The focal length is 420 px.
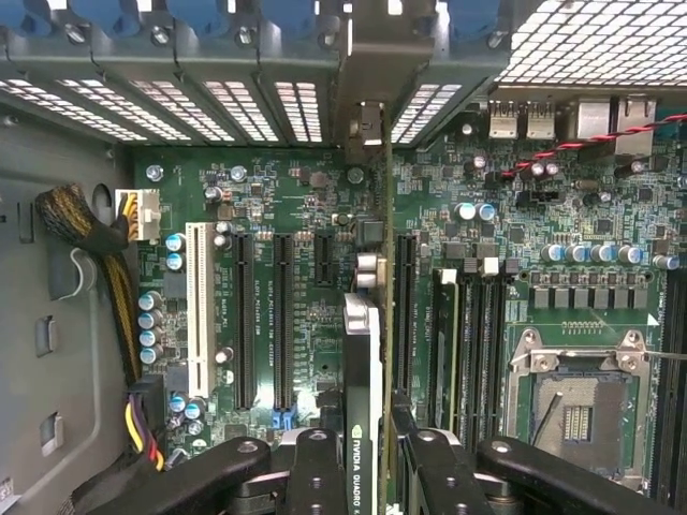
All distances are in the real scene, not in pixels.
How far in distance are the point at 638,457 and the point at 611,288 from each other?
0.095 metres

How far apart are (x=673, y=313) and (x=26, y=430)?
0.976 feet

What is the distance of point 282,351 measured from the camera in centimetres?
21.8

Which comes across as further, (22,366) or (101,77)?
(22,366)

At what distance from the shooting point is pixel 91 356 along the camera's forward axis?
188 millimetres

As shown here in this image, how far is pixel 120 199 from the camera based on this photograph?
0.614 ft

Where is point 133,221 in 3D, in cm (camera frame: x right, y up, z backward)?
(-9.2, 1.8, -18.6)

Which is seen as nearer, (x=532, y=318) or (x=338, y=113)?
(x=338, y=113)

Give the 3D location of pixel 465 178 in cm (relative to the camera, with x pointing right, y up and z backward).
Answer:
(6.2, 4.3, -21.4)

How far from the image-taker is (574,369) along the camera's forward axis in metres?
0.221

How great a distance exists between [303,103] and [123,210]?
9.7 cm

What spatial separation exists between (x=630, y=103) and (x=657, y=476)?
19.7 centimetres

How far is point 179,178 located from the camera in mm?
211

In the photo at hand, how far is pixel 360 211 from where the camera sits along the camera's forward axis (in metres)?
0.215

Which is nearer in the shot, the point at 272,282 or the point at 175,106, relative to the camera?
the point at 175,106

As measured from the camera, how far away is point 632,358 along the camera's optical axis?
0.217 m

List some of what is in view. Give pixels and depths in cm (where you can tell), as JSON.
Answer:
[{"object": "motherboard", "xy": [302, 215], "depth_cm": 21.4}, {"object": "gpu", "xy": [365, 355]}]

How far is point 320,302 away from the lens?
0.218 meters
